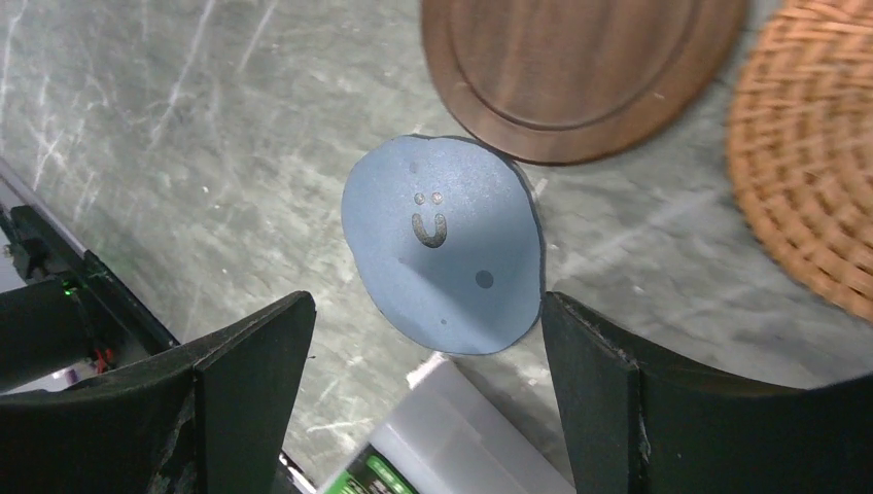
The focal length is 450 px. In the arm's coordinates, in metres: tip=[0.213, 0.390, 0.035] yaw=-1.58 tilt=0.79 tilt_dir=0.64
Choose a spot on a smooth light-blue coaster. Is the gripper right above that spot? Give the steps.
Smooth light-blue coaster: pixel (443, 247)
Spot straight below the gripper: (456, 283)
Offset right in the image ≈ -0.005 m
Offset up in the image ≈ 0.013 m
Image right, in the arm's axes = (cos(yaw), sin(yaw)) = (cos(-1.58), sin(-1.58)) = (-0.009, -1.000)
Image up, in the arm's axes = (-sin(yaw), cos(yaw)) = (1.000, -0.009)
Move = offset right · image right + offset up · image up = -0.005 · (-0.009, -1.000) + 0.013 · (1.000, -0.009) = (0.013, 0.005) m
Target = tip + move = (0.213, 0.390) + (0.013, 0.005) = (0.226, 0.395) m
Distance to move = √(0.013² + 0.005²) = 0.014 m
Lined up (within 0.02 m)? 0.014 < 0.02, so yes
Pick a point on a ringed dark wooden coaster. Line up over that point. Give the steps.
Ringed dark wooden coaster: pixel (577, 61)
Spot straight below the gripper: (456, 283)
Offset right in the image ≈ 0.039 m
Offset up in the image ≈ 0.073 m
Image right, in the arm's axes = (cos(yaw), sin(yaw)) = (cos(-1.58), sin(-1.58)) = (-0.009, -1.000)
Image up, in the arm's axes = (-sin(yaw), cos(yaw)) = (1.000, -0.009)
Move = offset right · image right + offset up · image up = 0.039 · (-0.009, -1.000) + 0.073 · (1.000, -0.009) = (0.073, -0.040) m
Target = tip + move = (0.213, 0.390) + (0.073, -0.040) = (0.286, 0.350) m
Distance to move = √(0.073² + (-0.040)²) = 0.083 m
Lined up before moving (within 0.02 m)? 0.083 ≥ 0.02, so no
